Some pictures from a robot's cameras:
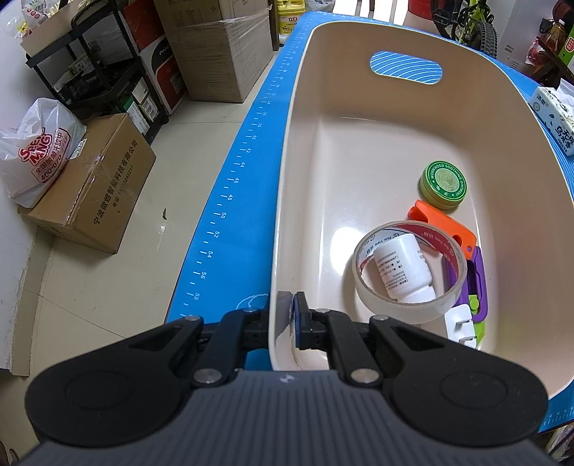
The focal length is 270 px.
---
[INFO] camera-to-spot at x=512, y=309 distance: 163 mm
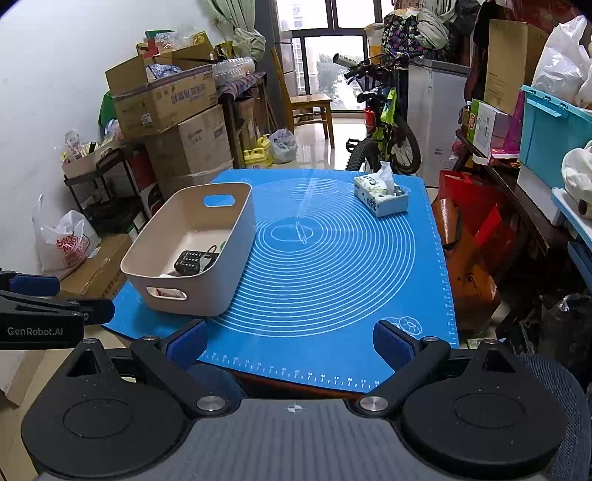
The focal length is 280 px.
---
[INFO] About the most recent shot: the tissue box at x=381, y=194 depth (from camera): 630 mm
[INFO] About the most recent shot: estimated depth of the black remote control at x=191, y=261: 550 mm
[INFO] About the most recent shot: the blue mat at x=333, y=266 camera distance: 543 mm
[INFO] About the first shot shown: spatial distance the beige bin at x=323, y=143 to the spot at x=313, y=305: 165 mm
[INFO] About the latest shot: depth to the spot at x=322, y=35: 2366 mm
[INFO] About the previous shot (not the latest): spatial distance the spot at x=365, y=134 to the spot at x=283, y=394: 279 mm
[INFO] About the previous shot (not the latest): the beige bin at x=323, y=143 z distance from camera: 267 mm
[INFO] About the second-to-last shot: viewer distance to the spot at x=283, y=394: 53 mm
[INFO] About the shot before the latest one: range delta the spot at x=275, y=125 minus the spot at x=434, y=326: 125 mm
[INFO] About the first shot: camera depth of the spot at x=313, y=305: 203 mm
